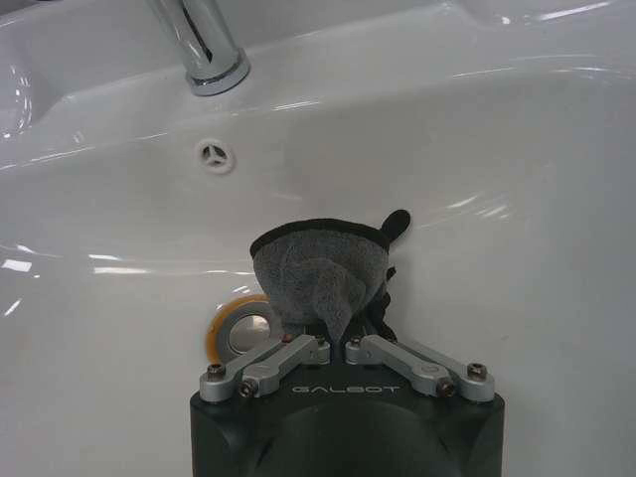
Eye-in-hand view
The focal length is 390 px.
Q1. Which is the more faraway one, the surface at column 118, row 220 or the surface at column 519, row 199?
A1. surface at column 118, row 220

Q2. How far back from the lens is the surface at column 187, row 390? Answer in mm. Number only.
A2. 281

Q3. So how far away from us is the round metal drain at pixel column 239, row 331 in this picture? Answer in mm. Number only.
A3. 303

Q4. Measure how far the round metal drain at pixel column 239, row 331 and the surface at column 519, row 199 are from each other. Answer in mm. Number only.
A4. 220

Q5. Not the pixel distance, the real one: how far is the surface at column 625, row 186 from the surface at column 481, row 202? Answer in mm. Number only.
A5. 78

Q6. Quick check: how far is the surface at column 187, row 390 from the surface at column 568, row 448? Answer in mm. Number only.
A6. 238

